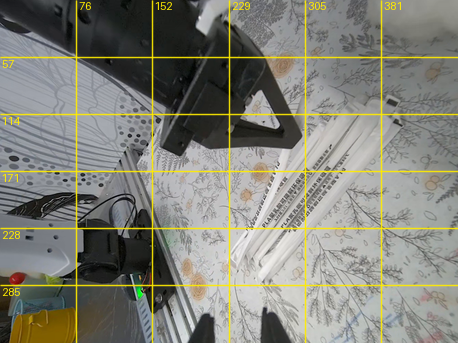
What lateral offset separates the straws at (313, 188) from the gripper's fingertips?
Right 8.9 centimetres.
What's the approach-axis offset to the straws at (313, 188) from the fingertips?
Around 18.8 centimetres.
